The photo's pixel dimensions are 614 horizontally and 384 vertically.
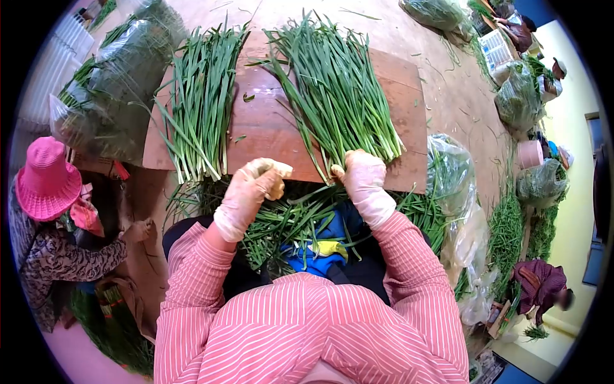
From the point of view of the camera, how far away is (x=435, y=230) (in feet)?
2.099

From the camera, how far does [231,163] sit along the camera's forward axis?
15.95 inches

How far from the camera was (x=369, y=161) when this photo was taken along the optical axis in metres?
0.345

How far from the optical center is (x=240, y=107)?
403mm

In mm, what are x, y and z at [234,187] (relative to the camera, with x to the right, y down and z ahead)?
(-106, -10, 263)

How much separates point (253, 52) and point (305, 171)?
13.52 inches

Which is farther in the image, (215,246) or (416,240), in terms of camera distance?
(416,240)

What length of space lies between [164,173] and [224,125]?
545 millimetres

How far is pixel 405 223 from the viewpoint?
312mm

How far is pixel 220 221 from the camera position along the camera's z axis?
0.802ft

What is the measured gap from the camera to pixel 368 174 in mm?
337

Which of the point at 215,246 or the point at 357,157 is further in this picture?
the point at 357,157

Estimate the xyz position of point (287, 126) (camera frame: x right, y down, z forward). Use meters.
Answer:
(-0.050, -0.153, 0.420)

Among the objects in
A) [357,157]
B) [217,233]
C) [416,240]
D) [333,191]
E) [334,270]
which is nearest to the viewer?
[217,233]

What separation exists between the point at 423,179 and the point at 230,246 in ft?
1.617

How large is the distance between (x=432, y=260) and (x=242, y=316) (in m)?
0.319

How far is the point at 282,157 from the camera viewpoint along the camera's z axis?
421 millimetres

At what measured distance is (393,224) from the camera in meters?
0.316

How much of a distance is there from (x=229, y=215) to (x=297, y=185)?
297 mm

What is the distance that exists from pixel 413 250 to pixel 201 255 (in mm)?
340

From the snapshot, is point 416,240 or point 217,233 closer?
point 217,233

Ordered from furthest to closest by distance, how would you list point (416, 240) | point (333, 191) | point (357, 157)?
point (333, 191) → point (357, 157) → point (416, 240)

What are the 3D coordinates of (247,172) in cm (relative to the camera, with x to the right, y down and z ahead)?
(-9.3, -3.3, 28.2)
